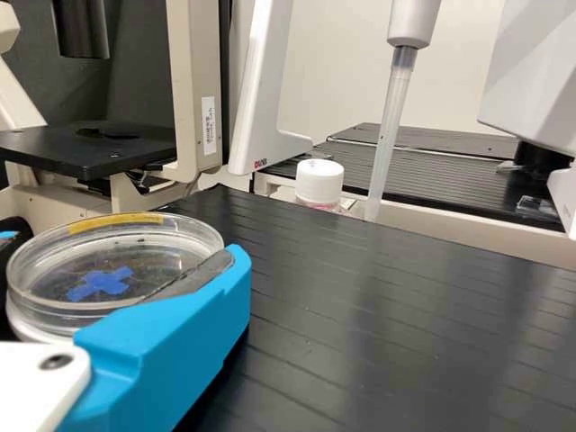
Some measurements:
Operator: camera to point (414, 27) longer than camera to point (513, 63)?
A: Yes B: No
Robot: B
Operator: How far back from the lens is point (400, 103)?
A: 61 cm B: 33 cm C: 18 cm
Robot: B
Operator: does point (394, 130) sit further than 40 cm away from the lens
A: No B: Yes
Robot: A
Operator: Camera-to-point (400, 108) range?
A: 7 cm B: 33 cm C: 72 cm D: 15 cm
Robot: B
